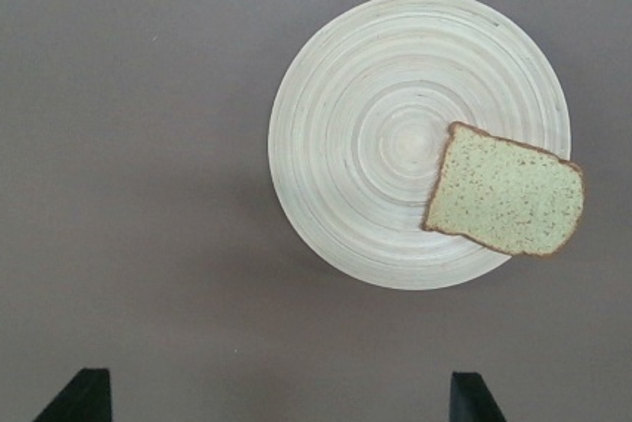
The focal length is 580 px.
0.2m of clearance, enough for the bread seen at [508, 196]?
Answer:
yes
